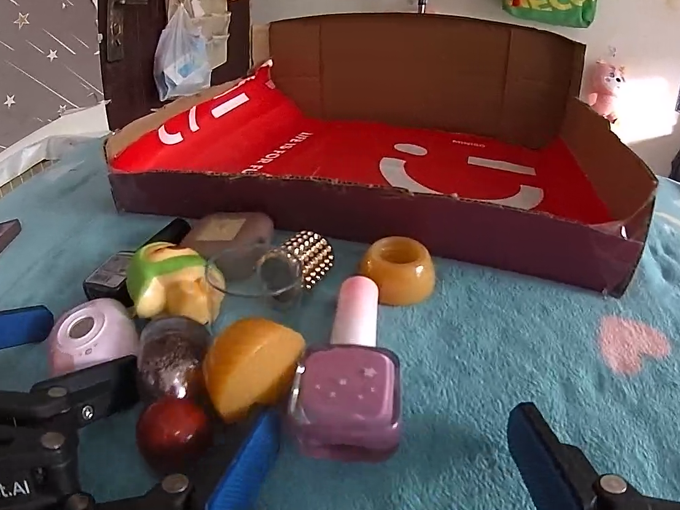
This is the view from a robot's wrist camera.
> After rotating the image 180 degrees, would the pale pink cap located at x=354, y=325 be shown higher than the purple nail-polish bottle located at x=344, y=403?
No
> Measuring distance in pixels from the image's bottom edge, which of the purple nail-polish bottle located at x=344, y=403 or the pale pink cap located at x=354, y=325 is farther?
The pale pink cap
